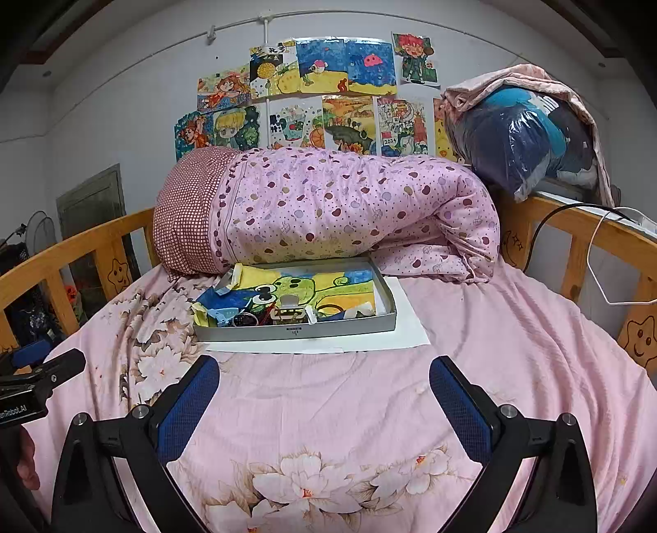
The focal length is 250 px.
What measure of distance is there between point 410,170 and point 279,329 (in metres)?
0.421

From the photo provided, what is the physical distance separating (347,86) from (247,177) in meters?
0.857

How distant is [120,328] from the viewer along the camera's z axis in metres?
0.378

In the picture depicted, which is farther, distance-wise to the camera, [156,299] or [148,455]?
[156,299]

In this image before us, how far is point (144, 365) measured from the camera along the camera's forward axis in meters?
0.328

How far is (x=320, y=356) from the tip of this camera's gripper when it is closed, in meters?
0.239

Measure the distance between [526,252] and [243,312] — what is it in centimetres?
65.3

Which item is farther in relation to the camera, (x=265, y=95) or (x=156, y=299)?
(x=265, y=95)

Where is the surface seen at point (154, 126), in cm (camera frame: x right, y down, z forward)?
(-97.2, -91.6, 98.3)

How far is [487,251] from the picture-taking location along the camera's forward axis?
461 millimetres

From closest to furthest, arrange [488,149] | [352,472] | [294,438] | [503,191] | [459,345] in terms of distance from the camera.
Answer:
[352,472] < [294,438] < [459,345] < [488,149] < [503,191]

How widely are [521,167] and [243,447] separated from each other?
690 mm

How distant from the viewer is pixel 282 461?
0.209 metres

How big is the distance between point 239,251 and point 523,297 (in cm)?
62.3

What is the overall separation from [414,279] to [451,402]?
0.498m

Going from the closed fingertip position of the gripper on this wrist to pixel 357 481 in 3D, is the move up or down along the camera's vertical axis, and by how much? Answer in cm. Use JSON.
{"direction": "down", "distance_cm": 14.7}

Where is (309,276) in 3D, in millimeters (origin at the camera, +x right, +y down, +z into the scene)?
(-35, -22, 596)

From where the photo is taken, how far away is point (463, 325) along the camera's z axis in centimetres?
36.7

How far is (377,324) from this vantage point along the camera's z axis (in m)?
0.392

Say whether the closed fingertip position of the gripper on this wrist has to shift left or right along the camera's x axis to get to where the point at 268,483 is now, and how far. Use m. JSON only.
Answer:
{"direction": "left", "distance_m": 0.055}

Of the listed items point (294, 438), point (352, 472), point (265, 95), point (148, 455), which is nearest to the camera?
point (148, 455)

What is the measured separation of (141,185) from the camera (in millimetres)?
1127

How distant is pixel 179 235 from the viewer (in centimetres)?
57.1

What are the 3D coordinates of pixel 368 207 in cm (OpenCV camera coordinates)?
(8.9, -15.9, 48.9)

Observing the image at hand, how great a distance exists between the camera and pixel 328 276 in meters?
0.585

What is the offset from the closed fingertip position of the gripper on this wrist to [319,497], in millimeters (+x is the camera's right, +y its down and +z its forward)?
(-5, 153, 38)
